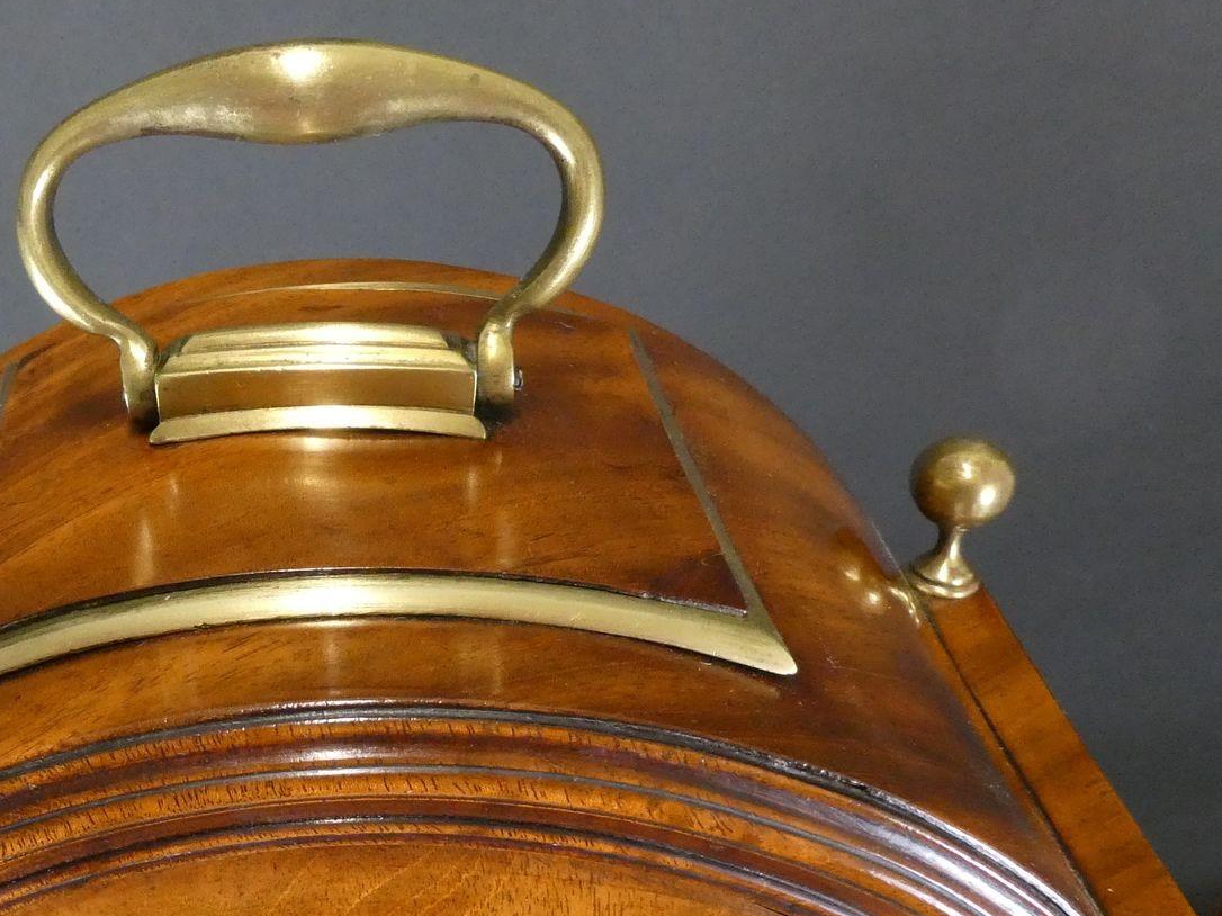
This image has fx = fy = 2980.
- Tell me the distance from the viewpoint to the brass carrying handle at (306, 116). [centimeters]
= 47.1
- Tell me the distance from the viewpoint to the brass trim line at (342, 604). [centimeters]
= 45.8
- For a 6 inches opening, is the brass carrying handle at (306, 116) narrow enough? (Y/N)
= Y
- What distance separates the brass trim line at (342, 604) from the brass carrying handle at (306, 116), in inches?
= 3.1
